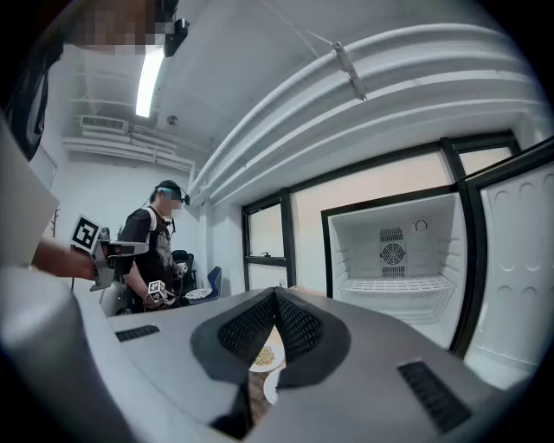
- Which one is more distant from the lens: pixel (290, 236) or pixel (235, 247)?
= pixel (235, 247)
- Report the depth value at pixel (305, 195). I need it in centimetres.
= 143
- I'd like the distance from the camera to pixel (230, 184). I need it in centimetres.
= 175
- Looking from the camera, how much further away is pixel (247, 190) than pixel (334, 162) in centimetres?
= 62
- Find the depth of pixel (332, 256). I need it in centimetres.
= 37
